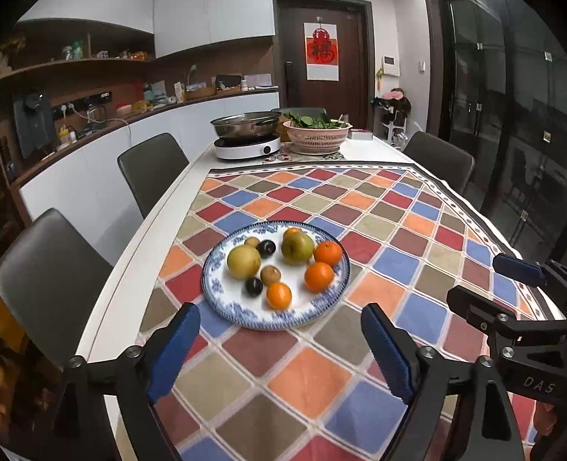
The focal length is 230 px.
What distance separates point [350, 88] from the camera? Measure in cm. Tell me briefly. 199.9 cm, roughly.
What distance separates point [260, 53] from the camera? Measure in cm. Tell me briefly. 161.8 cm, roughly.
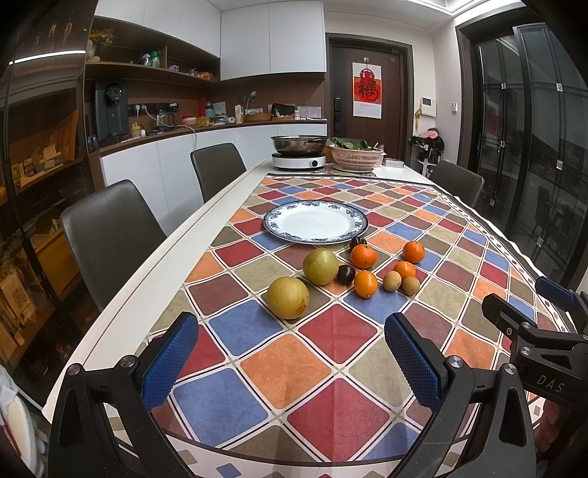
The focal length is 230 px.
What distance separates point [289, 115] from the camera? Measure in cm. Tell me briefly. 197.5 cm, roughly.
What distance separates point [140, 313] from the camera? Measure in cm. Tell me briefly. 25.6 cm, roughly.
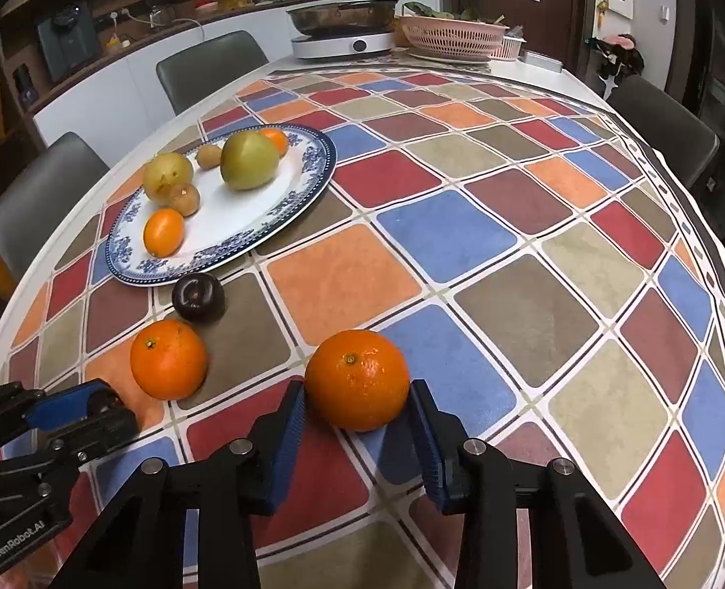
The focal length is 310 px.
What distance separates point [496, 202] from the camera? Measure in cm. Tell me briefly. 20.1 cm, roughly.
What distance separates point [372, 493] from the camera? Measure in cm. Tell me briefly. 10.4 cm, roughly.
